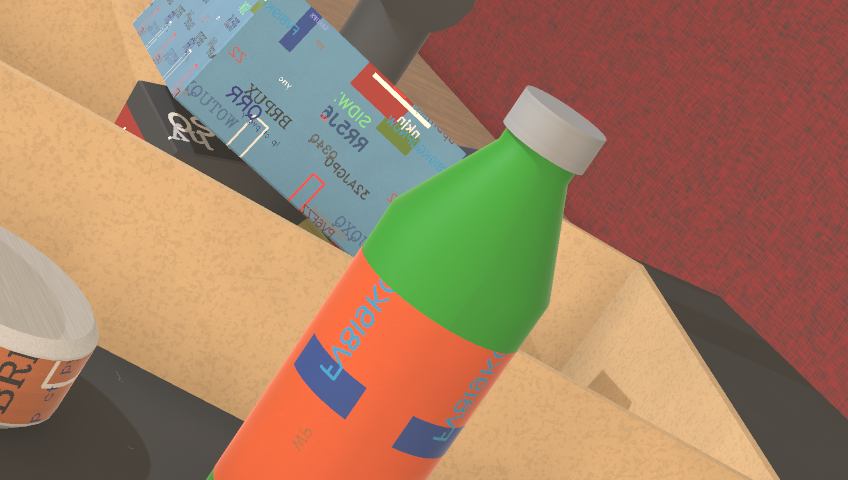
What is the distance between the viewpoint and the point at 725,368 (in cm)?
129.2

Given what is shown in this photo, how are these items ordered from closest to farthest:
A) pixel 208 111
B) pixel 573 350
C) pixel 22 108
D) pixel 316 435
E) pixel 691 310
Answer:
pixel 316 435 → pixel 22 108 → pixel 208 111 → pixel 573 350 → pixel 691 310

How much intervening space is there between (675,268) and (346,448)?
3738mm

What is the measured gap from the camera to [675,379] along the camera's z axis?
3.010 feet

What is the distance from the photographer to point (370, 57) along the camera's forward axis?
1095mm

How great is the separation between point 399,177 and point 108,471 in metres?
0.18

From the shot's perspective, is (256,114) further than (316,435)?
Yes

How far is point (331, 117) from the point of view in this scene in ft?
2.42

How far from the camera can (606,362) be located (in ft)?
3.25

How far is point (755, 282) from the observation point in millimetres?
4101

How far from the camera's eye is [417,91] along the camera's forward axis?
492.5cm

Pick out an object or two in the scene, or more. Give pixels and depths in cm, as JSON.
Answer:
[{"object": "bottle", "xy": [423, 313], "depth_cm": 59.8}]

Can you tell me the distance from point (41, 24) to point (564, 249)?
28.6 cm

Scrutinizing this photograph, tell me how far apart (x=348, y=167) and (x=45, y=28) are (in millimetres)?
250

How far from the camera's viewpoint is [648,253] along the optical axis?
14.398 ft

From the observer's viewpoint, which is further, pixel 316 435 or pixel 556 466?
pixel 556 466

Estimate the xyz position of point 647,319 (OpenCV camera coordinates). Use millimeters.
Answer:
(111, 39, 974)

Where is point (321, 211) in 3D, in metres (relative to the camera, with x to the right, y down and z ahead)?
(-0.039, -0.011, 0.745)
